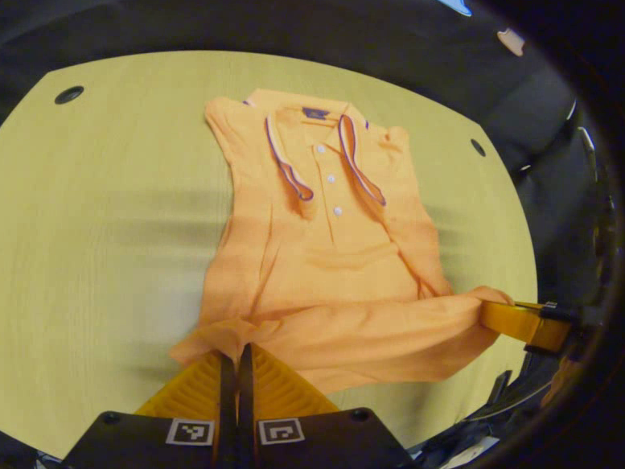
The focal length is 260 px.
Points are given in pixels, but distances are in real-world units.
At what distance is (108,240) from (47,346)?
0.159 metres

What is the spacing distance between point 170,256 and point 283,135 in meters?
0.226

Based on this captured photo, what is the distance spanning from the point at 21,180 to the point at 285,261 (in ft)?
1.310

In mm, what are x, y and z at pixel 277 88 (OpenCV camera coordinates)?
(-39, -287, 378)

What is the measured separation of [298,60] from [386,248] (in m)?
0.476

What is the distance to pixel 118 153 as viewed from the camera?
247 mm

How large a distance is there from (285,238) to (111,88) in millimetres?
431

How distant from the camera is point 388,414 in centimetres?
23.1

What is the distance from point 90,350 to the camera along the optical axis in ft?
0.505

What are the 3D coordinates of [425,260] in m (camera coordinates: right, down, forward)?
(0.155, 0.036, 0.322)

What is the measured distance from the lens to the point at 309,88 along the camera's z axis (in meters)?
0.403

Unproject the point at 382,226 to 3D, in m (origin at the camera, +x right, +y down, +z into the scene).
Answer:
(0.091, -0.012, 0.325)

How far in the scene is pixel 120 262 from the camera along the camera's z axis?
0.202 metres

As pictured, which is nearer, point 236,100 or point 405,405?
point 405,405

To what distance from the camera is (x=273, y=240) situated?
0.867ft

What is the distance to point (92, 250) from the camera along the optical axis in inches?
7.65

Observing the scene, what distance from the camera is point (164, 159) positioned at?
265 mm

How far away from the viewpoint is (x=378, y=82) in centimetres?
50.4

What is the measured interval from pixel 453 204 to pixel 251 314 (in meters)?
0.378

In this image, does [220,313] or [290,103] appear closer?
[220,313]

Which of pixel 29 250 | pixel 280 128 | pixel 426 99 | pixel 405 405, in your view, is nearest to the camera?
pixel 29 250

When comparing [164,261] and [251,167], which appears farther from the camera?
[251,167]

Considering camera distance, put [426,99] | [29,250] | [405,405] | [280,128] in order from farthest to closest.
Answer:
1. [426,99]
2. [280,128]
3. [405,405]
4. [29,250]
